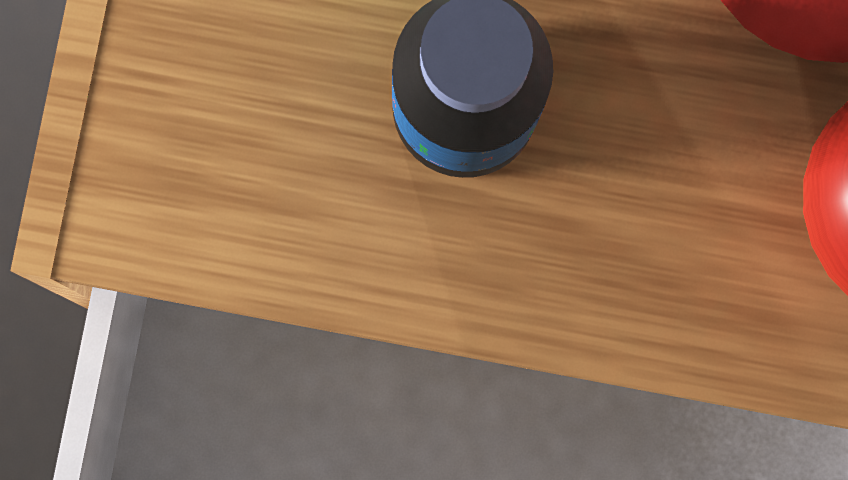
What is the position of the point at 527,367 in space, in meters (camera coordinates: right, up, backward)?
(0.032, -0.039, -0.664)

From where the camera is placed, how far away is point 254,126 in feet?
2.19

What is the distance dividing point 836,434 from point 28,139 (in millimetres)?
632

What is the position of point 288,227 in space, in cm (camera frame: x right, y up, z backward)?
(-4.2, 0.4, -66.3)

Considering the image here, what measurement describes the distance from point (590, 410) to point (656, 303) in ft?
0.39

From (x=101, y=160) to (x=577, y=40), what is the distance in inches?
5.98

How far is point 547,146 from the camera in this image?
2.189ft

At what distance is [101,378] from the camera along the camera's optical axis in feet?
2.28

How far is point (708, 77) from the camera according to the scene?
670mm

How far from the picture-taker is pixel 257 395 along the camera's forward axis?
771mm

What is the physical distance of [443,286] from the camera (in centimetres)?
66.2

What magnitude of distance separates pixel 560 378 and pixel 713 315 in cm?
12.0

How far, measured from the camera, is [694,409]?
2.535ft

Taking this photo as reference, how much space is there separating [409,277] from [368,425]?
12.2cm

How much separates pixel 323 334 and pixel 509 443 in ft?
0.25

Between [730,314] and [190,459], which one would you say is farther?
[190,459]

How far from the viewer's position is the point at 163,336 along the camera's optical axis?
772 mm

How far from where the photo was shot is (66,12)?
66.9 cm

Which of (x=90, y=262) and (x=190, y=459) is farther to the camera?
(x=190, y=459)

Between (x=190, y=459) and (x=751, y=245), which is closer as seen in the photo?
(x=751, y=245)

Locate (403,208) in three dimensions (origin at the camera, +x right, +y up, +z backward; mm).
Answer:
(-6, 10, -665)
